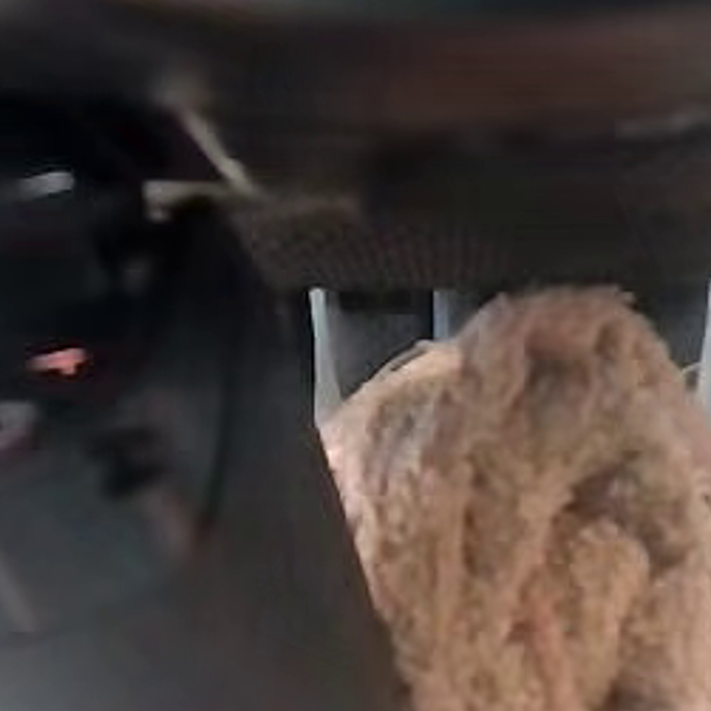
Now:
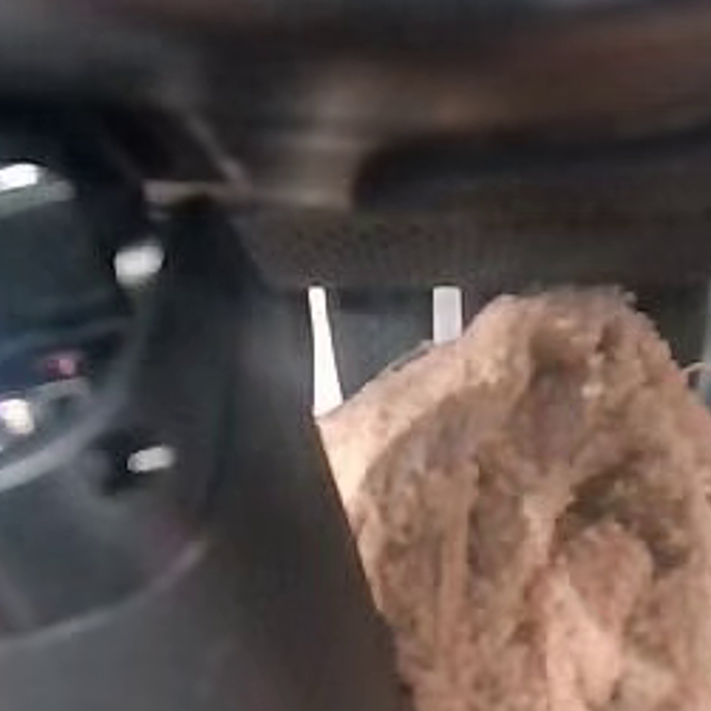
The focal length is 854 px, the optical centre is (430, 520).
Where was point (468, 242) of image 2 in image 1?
on the gripper
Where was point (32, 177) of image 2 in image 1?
moved
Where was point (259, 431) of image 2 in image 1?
on the gripper
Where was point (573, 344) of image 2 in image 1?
moved
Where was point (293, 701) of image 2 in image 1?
on the gripper
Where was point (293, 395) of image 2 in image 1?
on the gripper
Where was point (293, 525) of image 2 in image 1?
on the gripper
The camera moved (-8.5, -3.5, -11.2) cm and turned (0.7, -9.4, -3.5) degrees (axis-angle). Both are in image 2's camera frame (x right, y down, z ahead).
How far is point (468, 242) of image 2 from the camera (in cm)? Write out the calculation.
Same point in image 1: it moves with the camera, so can't triangulate
Estimated depth ~ 6.9 cm
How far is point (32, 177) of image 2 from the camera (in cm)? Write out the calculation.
Same point in image 1: it moved, so can't triangulate
Estimated depth ~ 4.8 cm
